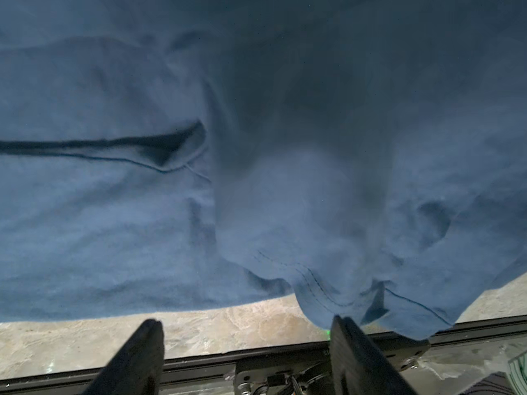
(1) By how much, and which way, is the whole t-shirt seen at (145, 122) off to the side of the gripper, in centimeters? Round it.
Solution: 4 cm to the left
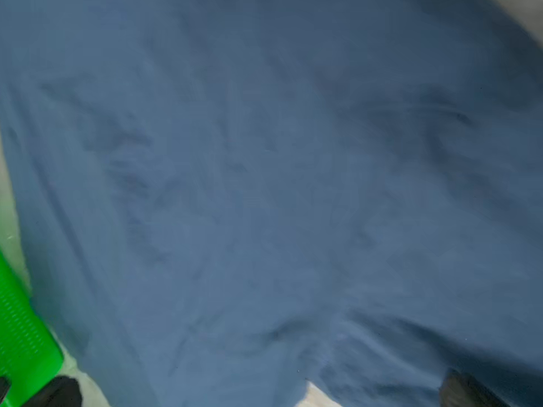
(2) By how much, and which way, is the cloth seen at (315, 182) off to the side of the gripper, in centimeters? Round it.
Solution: 3 cm to the right
